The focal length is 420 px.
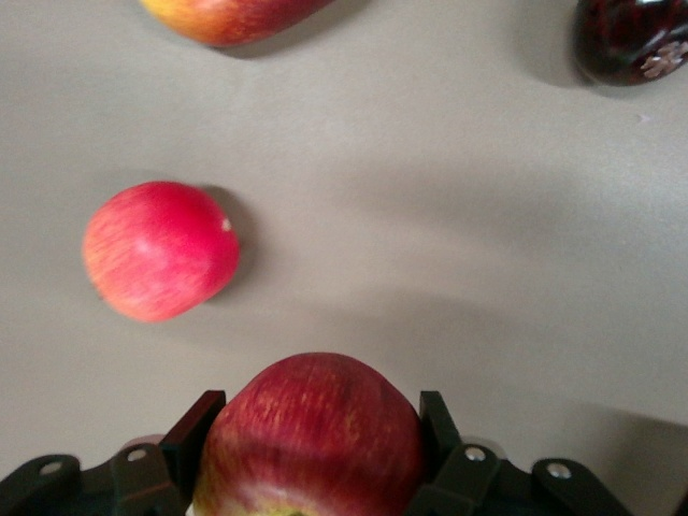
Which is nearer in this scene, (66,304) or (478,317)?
(478,317)

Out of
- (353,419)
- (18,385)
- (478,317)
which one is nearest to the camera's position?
(353,419)

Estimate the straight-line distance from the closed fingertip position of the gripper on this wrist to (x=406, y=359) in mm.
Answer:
126

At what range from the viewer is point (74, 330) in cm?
30.1

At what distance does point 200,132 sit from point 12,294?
0.616ft

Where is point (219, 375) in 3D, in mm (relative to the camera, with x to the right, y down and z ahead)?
(-92, 81, 299)

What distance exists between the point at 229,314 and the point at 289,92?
0.149 metres

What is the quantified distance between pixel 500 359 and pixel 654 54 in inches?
7.24

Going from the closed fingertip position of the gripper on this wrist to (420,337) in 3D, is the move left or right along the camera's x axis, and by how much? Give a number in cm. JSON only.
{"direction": "right", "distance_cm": 5.9}

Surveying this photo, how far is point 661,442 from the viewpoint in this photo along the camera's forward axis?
0.279 metres

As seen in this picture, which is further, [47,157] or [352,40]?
[47,157]

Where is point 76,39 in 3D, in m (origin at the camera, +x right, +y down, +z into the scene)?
(-0.161, -0.133, 0.247)

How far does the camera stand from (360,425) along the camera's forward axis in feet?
0.383

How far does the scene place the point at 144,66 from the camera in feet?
0.811

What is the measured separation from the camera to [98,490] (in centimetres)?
10.3

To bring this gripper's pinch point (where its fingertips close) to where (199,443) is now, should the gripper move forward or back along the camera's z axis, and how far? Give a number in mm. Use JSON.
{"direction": "back", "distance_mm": 33}

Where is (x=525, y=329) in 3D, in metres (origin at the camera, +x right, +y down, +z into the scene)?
(0.114, 0.043, 0.267)

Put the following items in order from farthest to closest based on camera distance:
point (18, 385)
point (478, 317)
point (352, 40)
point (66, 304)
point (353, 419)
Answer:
point (18, 385)
point (66, 304)
point (478, 317)
point (352, 40)
point (353, 419)

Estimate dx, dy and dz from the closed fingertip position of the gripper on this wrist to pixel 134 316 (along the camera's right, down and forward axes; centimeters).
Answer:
(-10.5, -3.3, 6.0)

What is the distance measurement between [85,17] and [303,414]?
0.874 ft

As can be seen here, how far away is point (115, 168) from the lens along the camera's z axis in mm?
265

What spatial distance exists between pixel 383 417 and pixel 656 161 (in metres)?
0.223

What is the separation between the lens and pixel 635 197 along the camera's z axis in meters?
0.239

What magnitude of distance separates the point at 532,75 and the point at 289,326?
21.0cm

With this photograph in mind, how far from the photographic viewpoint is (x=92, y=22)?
24.3 centimetres

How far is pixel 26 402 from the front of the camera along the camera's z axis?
322 millimetres

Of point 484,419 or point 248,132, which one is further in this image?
point 484,419
